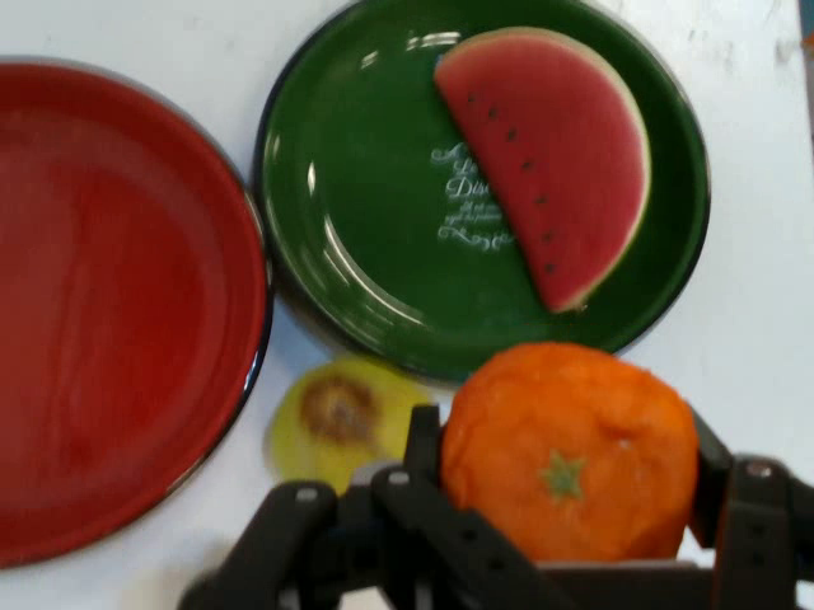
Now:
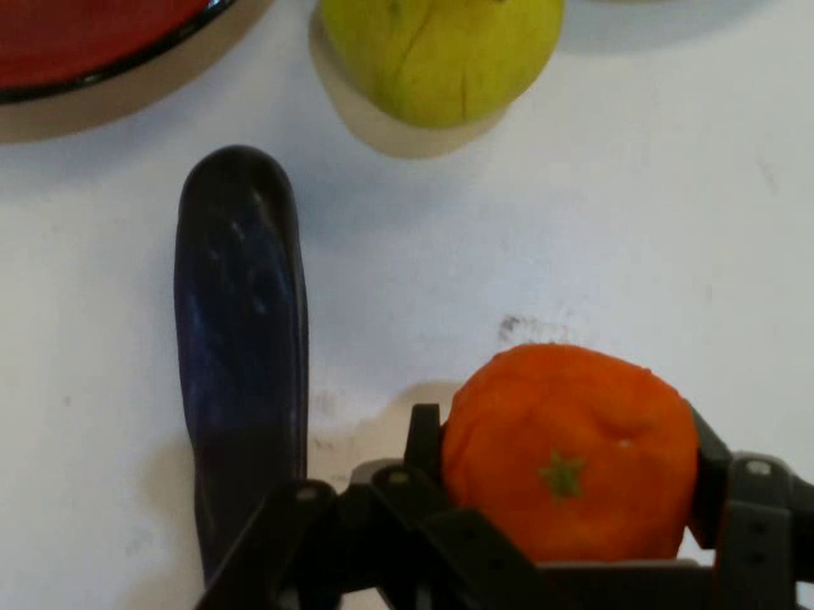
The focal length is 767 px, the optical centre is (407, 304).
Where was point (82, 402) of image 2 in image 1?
out of view
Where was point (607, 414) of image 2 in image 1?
moved
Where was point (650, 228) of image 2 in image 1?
hidden
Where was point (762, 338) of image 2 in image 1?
out of view
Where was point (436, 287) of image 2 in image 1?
out of view
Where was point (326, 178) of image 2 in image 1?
hidden
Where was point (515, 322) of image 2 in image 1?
out of view
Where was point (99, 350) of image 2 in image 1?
out of view
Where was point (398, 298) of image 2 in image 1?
out of view
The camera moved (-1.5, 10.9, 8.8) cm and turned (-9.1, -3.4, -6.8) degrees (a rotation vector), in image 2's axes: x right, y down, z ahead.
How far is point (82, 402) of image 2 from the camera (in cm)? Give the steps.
Match in image 1: out of view, so can't triangulate
Depth ≈ 26.7 cm
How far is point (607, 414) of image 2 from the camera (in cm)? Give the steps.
Match in image 1: it moved, so can't triangulate
Depth ≈ 14.7 cm
